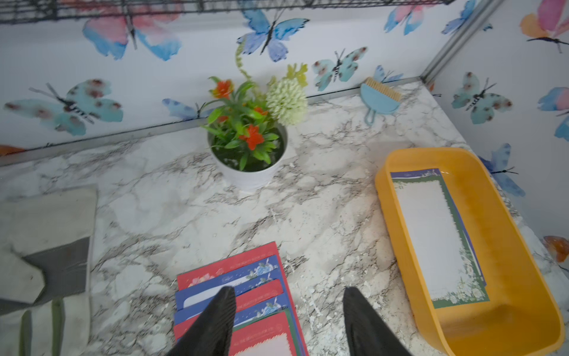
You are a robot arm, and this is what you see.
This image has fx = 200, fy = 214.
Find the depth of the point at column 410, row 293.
35.6 centimetres
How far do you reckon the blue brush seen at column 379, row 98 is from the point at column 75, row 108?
66.6 centimetres
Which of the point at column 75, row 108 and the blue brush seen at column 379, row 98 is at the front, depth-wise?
the point at column 75, row 108
